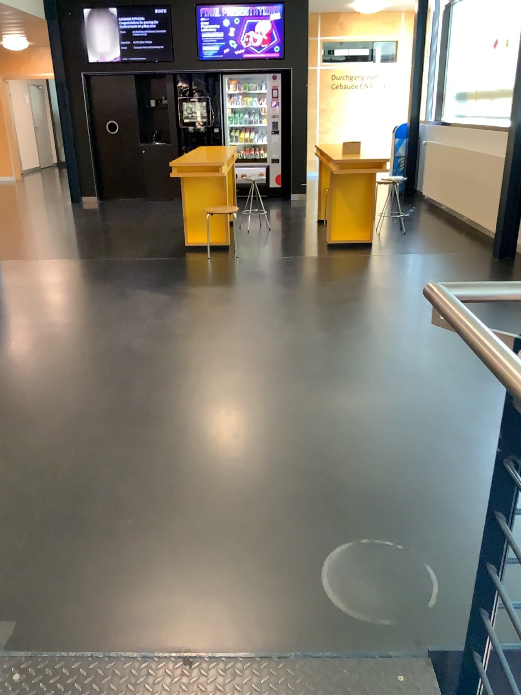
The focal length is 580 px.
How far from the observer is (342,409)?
2.77m

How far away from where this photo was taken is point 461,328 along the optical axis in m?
0.98

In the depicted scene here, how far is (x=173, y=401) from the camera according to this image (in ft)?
9.41

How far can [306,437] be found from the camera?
2543mm

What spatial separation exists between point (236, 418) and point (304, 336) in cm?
110

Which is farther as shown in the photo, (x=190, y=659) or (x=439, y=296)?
(x=190, y=659)

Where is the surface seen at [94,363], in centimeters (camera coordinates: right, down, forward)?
(-94, 14, 332)

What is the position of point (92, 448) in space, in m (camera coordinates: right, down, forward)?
(-0.71, 0.46, 2.48)

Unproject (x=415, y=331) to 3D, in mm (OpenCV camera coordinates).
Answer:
(1003, -56, 3736)

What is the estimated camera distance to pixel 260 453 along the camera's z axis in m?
2.43

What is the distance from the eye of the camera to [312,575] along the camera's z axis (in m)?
1.78

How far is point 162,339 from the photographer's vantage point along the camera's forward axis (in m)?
3.66

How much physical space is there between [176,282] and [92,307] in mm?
807

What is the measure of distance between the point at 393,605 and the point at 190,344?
7.21ft

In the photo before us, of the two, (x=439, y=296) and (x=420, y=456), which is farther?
(x=420, y=456)

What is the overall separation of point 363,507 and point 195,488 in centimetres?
63

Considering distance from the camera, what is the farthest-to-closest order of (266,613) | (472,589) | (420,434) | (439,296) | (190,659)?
(420,434) → (266,613) → (190,659) → (472,589) → (439,296)

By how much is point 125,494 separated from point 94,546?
11.1 inches

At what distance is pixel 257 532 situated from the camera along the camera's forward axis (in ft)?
6.45

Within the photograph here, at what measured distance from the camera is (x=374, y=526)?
1.98 metres

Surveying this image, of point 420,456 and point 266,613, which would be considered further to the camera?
point 420,456

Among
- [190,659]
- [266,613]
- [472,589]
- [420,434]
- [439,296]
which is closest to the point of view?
[439,296]

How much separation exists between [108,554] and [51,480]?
525 mm
